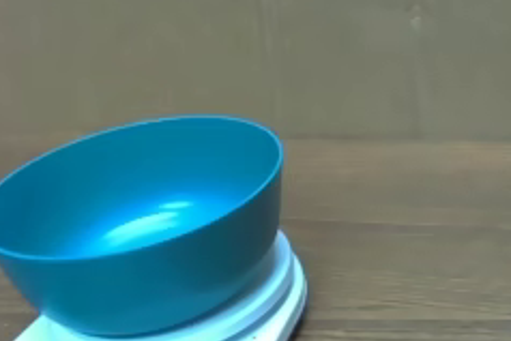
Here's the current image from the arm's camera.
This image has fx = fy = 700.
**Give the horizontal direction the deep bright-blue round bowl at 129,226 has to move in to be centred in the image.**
Right

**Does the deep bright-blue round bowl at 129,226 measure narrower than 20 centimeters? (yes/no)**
Yes

